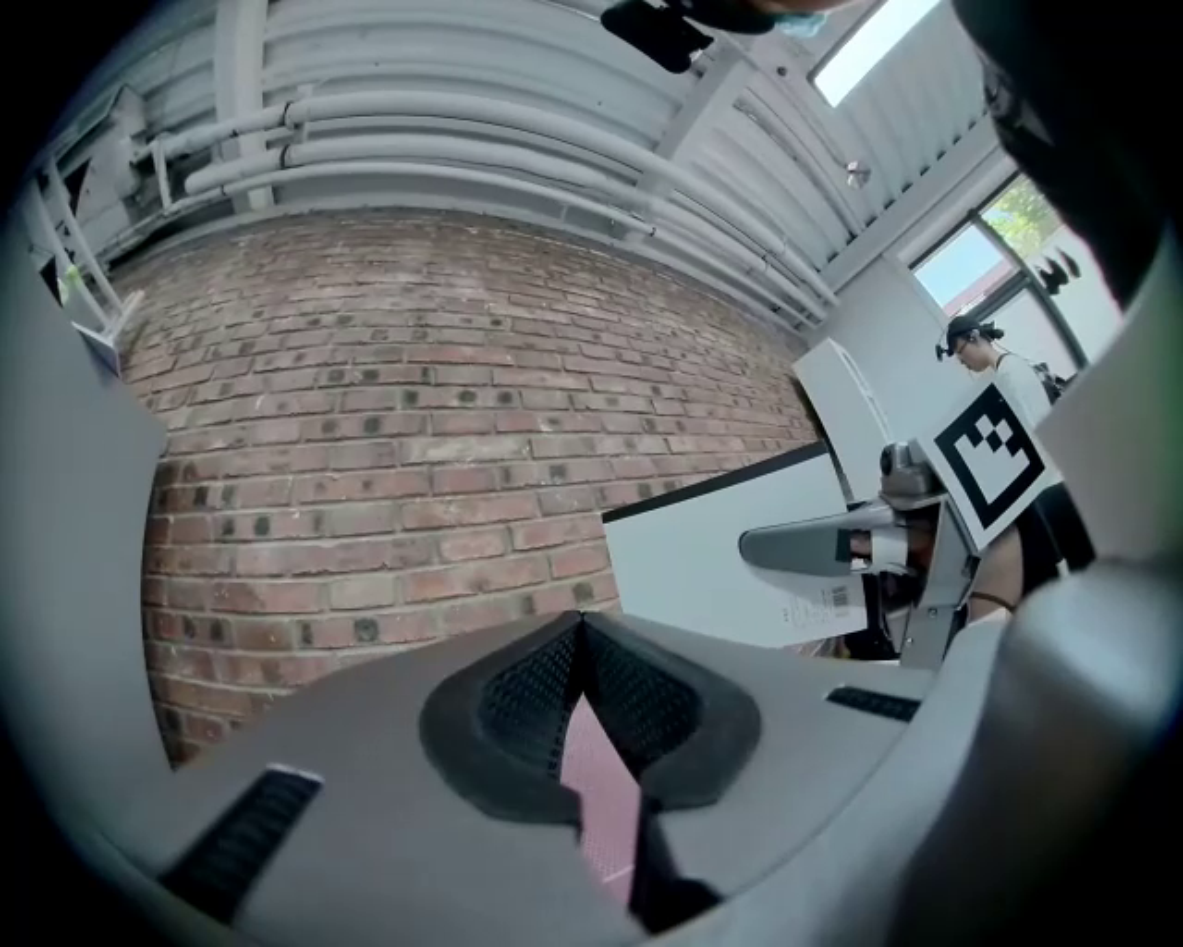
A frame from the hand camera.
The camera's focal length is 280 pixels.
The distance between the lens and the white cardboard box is 20.9 cm.
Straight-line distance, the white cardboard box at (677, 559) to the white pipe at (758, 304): 227.1 cm.
